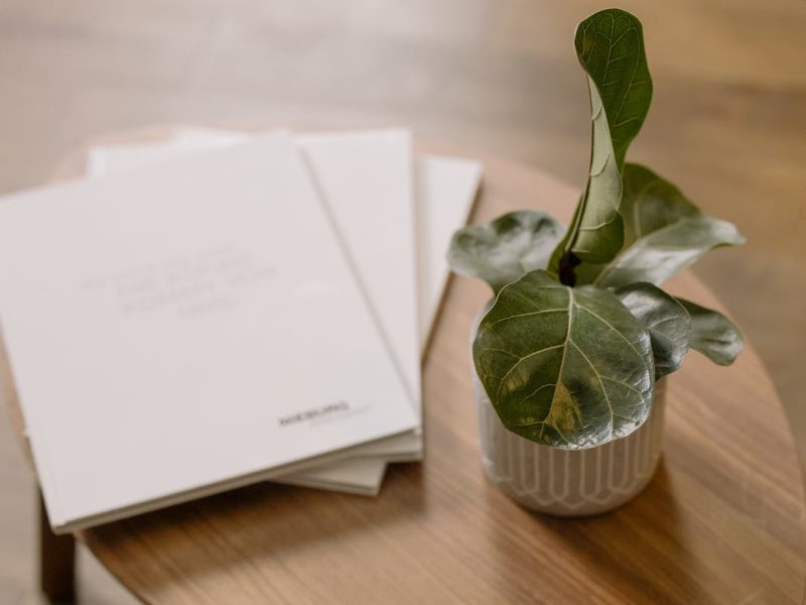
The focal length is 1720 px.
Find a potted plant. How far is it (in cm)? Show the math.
Location: (589, 308)
Edge pixels: (557, 513), (634, 17)
Size in pixels = √((634 − 557)² + (513 − 17)²) = 502 px
True size ≈ 28.7 cm
Distance from the camera = focal length × true size / size in pixels = 1720 × 28.7 / 502 = 98.3 cm
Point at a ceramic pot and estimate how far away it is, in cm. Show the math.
Location: (569, 467)
Edge pixels: (483, 459), (656, 467)
Size in pixels = √((656 − 483)² + (467 − 459)²) = 173 px
True size ≈ 10.8 cm
Distance from the camera = focal length × true size / size in pixels = 1720 × 10.8 / 173 = 107.4 cm
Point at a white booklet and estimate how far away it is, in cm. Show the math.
Location: (371, 243)
Edge pixels: (313, 137), (419, 458)
Size in pixels = √((419 − 313)² + (458 − 137)²) = 338 px
True size ≈ 25.1 cm
Distance from the camera = focal length × true size / size in pixels = 1720 × 25.1 / 338 = 127.7 cm
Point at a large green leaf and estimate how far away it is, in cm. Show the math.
Location: (611, 134)
Edge pixels: (572, 283), (623, 11)
Size in pixels = √((623 − 572)² + (283 − 11)²) = 277 px
True size ≈ 15.4 cm
Distance from the camera = focal length × true size / size in pixels = 1720 × 15.4 / 277 = 95.6 cm
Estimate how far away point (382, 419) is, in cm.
113.5
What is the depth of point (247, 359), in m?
1.174
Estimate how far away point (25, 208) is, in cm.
127.9
